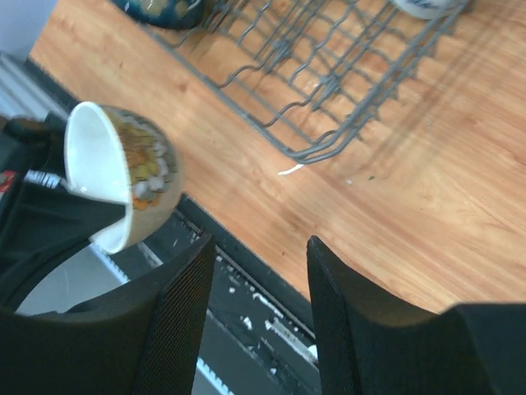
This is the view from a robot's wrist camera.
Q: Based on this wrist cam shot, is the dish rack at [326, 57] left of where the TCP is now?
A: No.
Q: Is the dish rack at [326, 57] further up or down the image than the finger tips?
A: Up.
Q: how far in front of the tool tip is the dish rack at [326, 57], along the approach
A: Around 12.7 in.
